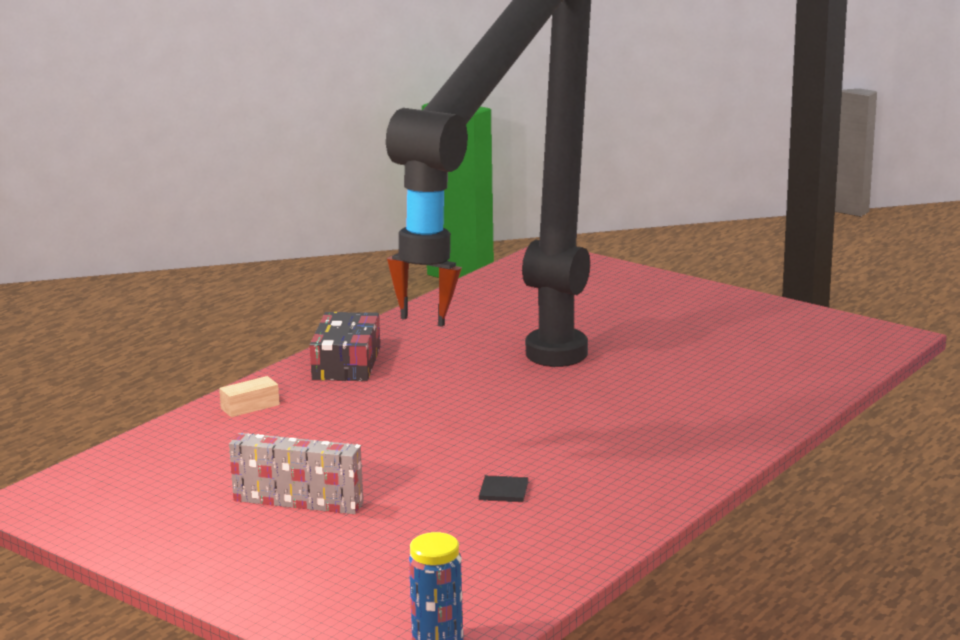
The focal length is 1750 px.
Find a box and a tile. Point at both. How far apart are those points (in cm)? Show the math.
Box: at (296, 473), depth: about 251.5 cm
Tile: at (503, 488), depth: about 256.6 cm
Gap in the image plane: about 29.9 cm
Depth gap = 256.6 - 251.5 = 5.1 cm
Straight-line distance = sqrt(gap in the image plane^2 + depth gap^2) = sqrt(29.9^2 + 5.1^2) = 30.3 cm
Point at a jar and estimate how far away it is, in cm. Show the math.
Location: (436, 588)
Edges: (410, 586), (461, 585)
Apparent size = sqrt((461 - 410)^2 + (586 - 585)^2) = 51 px
Physical size: about 6.2 cm
Depth = focal length * physical size / apparent size = 1750 * 6.2 / 51 = 212.7 cm
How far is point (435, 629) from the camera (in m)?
2.147
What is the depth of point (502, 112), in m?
5.331
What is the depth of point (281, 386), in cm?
294.4
